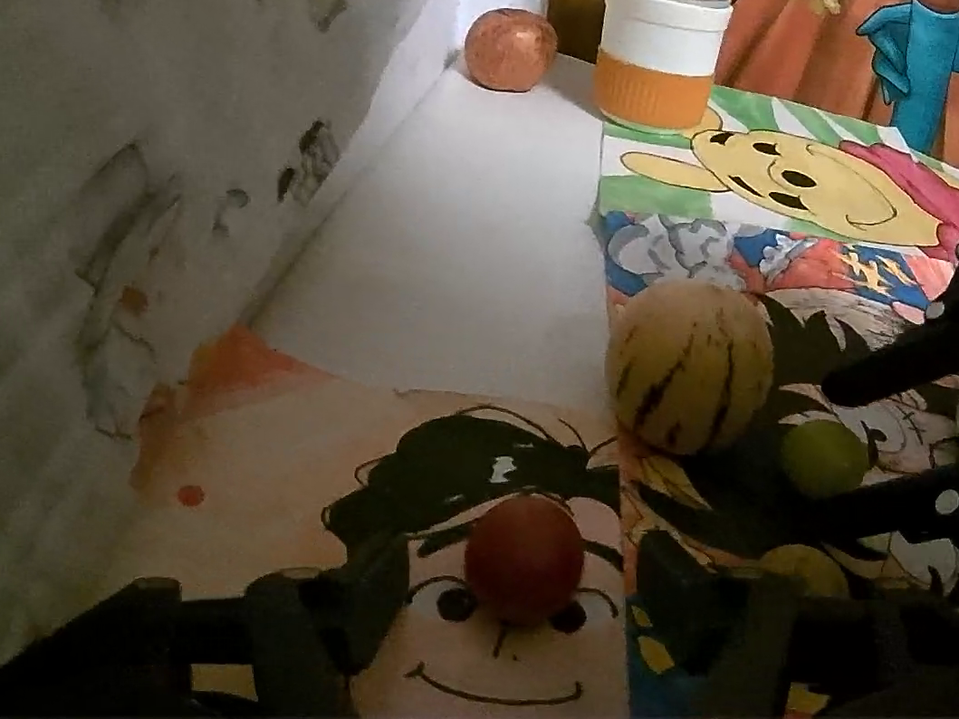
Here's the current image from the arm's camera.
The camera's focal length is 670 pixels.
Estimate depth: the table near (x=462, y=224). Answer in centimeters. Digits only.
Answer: 30.0
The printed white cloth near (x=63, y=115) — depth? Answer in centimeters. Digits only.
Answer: 7.9
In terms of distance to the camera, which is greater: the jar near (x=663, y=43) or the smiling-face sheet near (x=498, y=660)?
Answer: jar
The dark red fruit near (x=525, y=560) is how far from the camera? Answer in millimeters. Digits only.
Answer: 150
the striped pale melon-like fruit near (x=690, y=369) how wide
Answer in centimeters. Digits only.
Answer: 5.1
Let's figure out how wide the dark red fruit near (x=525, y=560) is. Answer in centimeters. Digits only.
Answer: 3.0
